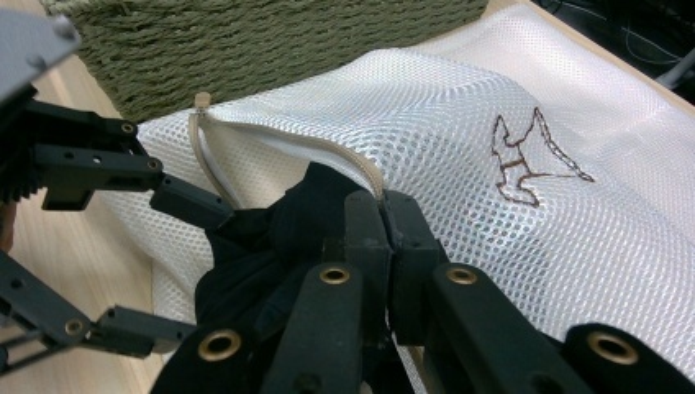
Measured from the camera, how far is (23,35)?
0.344ft

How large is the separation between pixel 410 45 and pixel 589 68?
185mm

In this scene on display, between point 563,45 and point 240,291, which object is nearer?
point 240,291

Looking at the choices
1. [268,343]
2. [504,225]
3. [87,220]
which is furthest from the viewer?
[87,220]

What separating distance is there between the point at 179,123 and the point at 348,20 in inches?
6.55

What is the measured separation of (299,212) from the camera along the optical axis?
0.524 ft

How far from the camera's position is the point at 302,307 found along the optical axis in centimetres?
6.3

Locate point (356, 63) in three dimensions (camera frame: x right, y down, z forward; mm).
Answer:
(9, -120, 320)

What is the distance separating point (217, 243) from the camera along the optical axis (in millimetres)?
195

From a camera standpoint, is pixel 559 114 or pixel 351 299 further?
pixel 559 114

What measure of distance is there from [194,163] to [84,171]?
0.06 meters

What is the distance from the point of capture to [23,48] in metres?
0.10

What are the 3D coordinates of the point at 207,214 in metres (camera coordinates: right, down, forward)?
(-0.075, 0.010, 0.191)

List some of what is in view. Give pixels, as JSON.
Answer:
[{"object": "white mesh laundry bag", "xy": [507, 247]}]

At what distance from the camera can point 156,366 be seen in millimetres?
199

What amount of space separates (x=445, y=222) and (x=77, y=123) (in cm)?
18.1

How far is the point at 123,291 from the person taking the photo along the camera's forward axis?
0.22 m

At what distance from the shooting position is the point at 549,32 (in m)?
0.39
